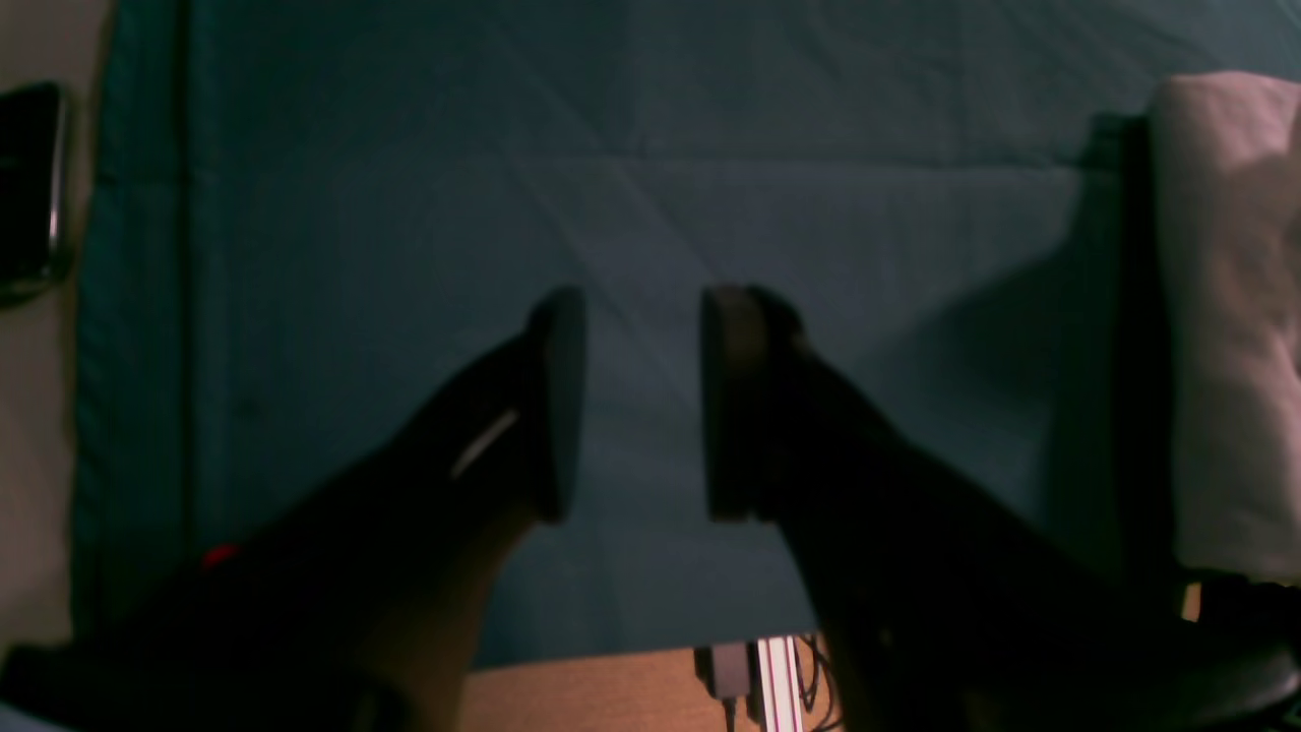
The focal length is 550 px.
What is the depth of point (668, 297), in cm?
19.8
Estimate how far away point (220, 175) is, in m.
0.182
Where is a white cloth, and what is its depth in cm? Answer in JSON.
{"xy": [1226, 123], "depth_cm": 20.5}
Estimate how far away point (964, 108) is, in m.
0.216
